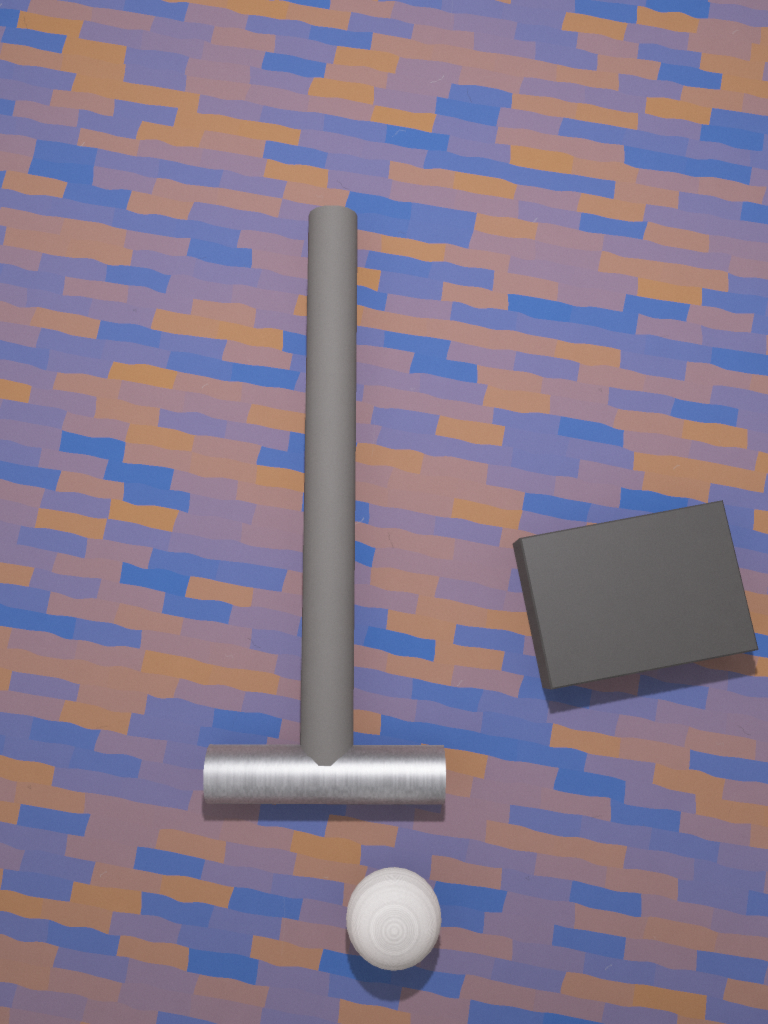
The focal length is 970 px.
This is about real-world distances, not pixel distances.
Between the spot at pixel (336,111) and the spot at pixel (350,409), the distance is 0.169 m.
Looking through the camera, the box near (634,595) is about 0.451 m away.
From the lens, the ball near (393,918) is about 0.416 m away.
